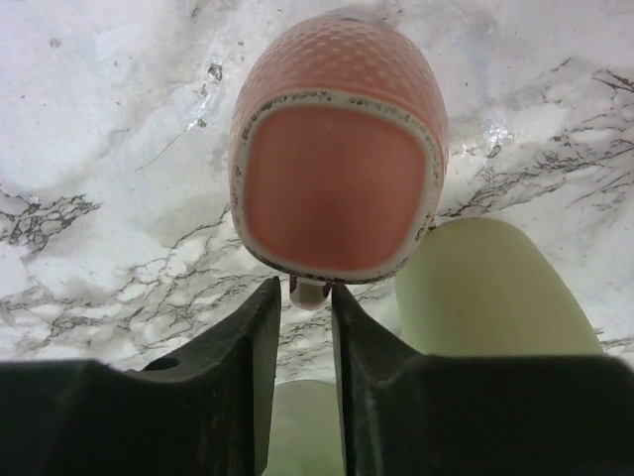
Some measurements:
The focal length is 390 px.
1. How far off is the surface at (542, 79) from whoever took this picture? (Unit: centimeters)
The camera is 17.1 cm from the surface at (542, 79).
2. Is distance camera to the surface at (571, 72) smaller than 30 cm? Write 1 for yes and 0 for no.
1
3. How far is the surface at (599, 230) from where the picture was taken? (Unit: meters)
0.204 m.
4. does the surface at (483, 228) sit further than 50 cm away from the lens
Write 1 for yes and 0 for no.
0
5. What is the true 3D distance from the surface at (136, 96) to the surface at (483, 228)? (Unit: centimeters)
They're about 18.4 cm apart.
